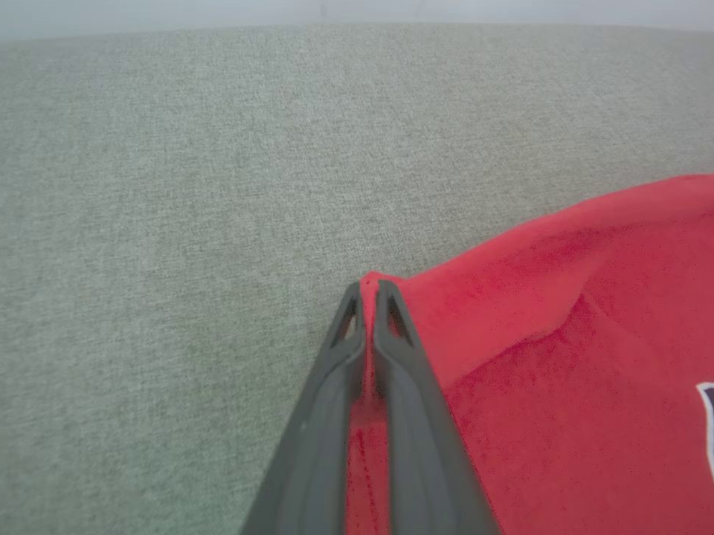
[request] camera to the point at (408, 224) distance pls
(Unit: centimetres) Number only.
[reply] 15.3
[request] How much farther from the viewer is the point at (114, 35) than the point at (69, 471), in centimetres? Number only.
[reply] 9.9
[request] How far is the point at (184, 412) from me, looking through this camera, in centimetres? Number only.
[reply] 11.1
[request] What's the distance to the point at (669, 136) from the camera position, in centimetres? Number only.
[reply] 21.6
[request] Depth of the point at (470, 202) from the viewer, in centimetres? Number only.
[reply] 16.4
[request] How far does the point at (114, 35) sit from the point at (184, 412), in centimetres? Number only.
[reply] 21.1
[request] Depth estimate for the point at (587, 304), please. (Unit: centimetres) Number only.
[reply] 14.5
